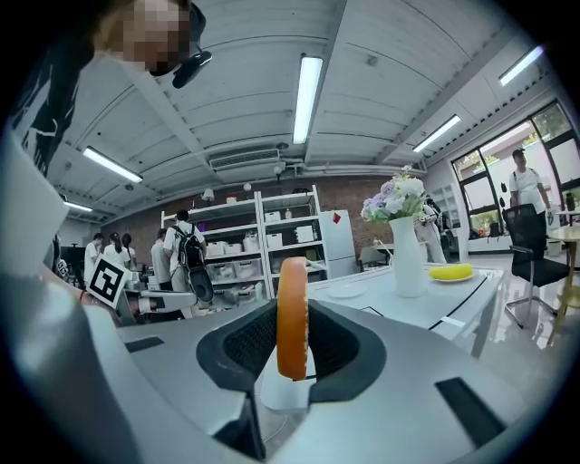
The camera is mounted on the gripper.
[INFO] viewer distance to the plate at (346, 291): 0.5m.
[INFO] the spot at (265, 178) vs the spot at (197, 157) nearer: The spot at (197, 157).
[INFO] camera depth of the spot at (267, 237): 2.2m.
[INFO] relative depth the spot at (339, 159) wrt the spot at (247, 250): 0.9m.
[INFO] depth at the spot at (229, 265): 2.1m.
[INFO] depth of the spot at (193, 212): 2.2m.
